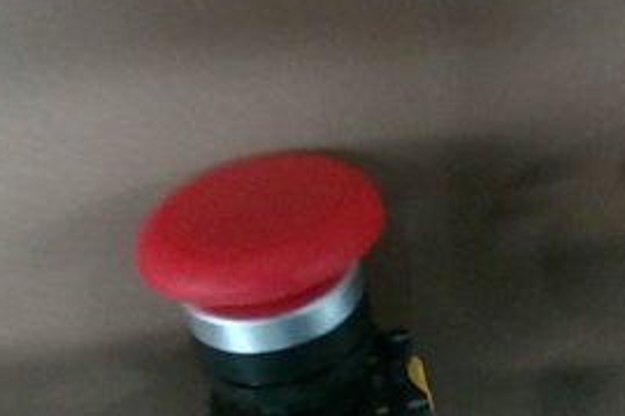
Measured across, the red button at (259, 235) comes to 3.7 cm.
